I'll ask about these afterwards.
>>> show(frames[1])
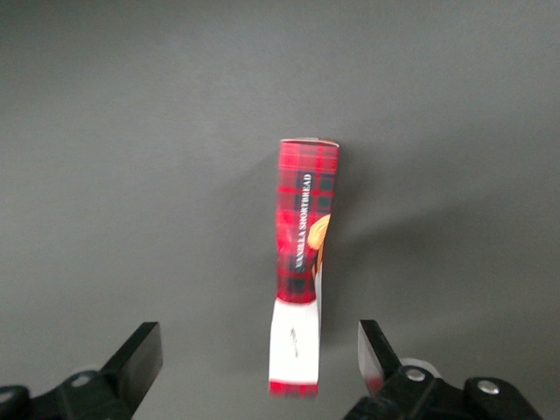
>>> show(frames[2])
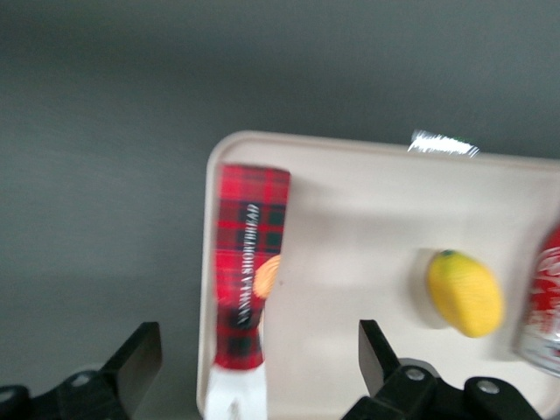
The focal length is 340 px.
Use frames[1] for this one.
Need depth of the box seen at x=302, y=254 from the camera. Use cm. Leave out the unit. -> 24.6
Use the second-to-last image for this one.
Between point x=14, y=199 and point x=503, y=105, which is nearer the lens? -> point x=503, y=105
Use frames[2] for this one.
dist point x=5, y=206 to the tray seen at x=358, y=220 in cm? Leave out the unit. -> 29.0
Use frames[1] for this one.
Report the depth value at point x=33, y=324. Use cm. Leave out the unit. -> 39.5
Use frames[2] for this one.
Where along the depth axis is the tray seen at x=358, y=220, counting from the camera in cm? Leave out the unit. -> 30.9
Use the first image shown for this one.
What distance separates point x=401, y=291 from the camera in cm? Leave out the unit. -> 35.5
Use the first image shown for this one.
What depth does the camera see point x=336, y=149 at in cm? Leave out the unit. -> 23.5
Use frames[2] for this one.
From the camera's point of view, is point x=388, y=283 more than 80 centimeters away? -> no
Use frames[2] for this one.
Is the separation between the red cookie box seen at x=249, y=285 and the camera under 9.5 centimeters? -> no
